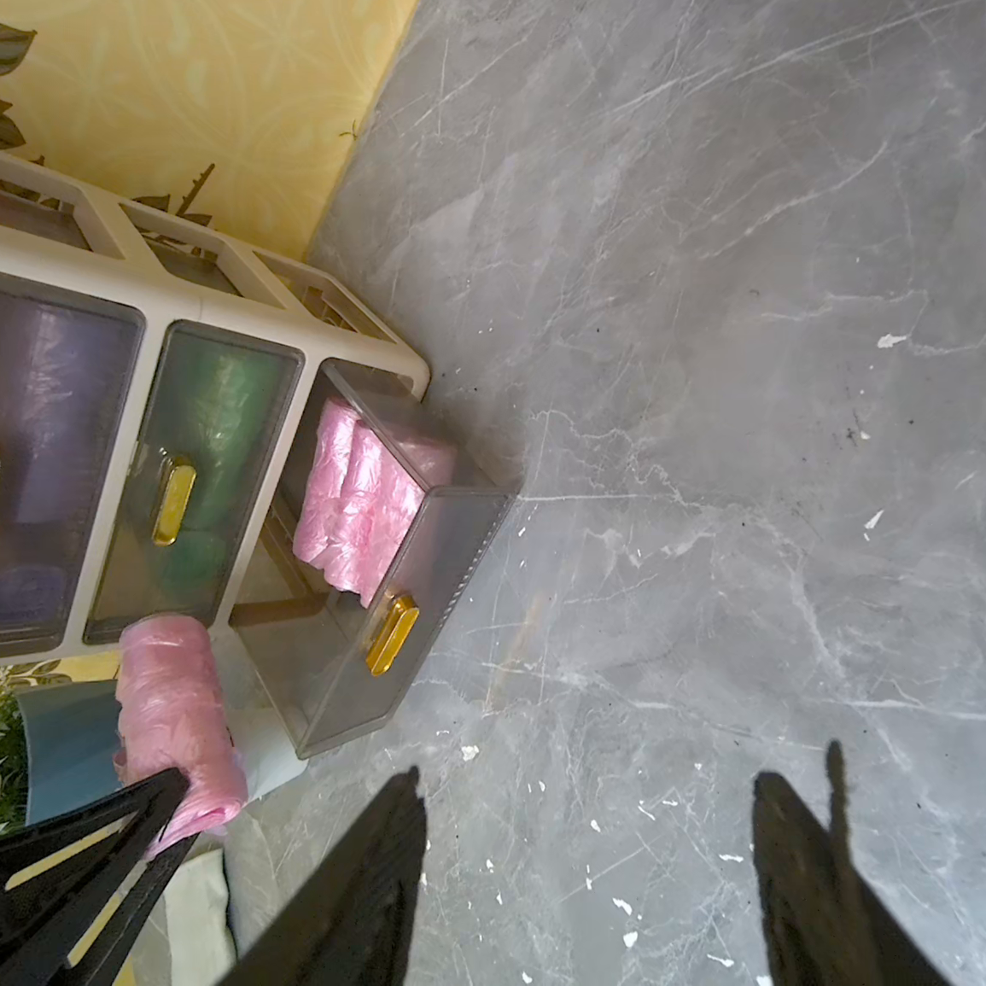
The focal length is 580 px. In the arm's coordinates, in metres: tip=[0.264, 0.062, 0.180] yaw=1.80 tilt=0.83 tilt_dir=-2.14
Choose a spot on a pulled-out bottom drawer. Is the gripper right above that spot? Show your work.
Pulled-out bottom drawer: pixel (446, 564)
Where the gripper would land: (839, 647)
Offset right in the image: about -0.199 m
Offset up in the image: about 0.025 m
Image right, in the arm's axes = (cos(yaw), sin(yaw)) = (cos(1.80), sin(1.80)) = (-0.227, 0.974)
Image up, in the arm's axes = (-sin(yaw), cos(yaw)) = (-0.974, -0.227)
Move = offset right * image right + offset up * image up = -0.199 * (-0.227, 0.974) + 0.025 * (-0.974, -0.227) = (0.021, -0.200) m
New position = tip + move = (0.264, 0.062) + (0.021, -0.200) = (0.285, -0.138) m
Length of the move = sqrt(0.021^2 + (-0.200)^2) = 0.201 m
Lined up (within 0.02 m)? 0.201 >= 0.02, so no
